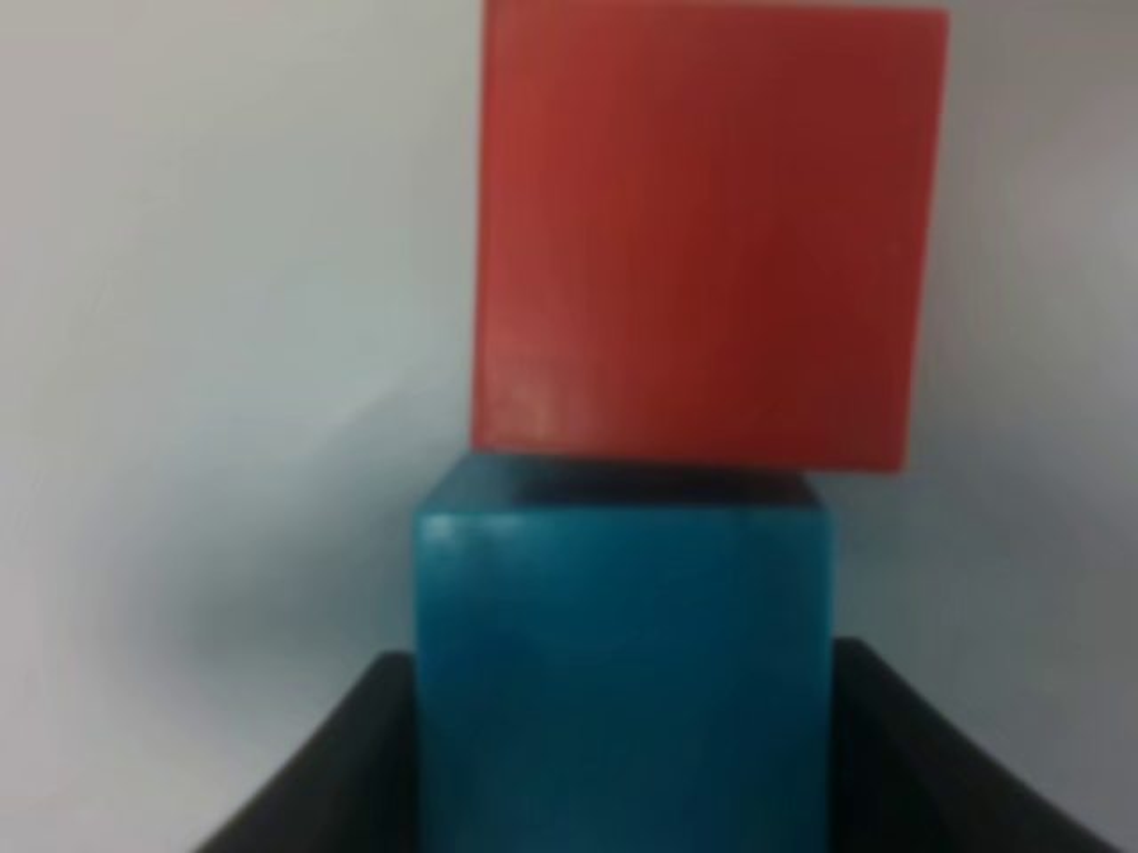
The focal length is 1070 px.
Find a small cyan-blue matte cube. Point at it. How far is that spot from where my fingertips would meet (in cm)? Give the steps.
Where the fingertips would meet: pixel (606, 708), depth ≈ 12.0 cm
Small cyan-blue matte cube: pixel (623, 622), depth ≈ 10.5 cm
Forward = object depth - fingertip depth = 10.5 - 12.0 = -1.5 cm
Right of the fingertips ≈ 0.1 cm
Down from the fingertips ≈ -1.2 cm
Distance = sqrt(forward^2 + right^2 + down^2) = sqrt((-1.5)^2 + 0.1^2 + (-1.2)^2) = 1.9 cm
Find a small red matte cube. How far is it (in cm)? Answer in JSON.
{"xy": [703, 233], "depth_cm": 10.0}
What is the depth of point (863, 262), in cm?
10.0
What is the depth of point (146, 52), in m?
0.136
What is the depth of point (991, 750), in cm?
9.1
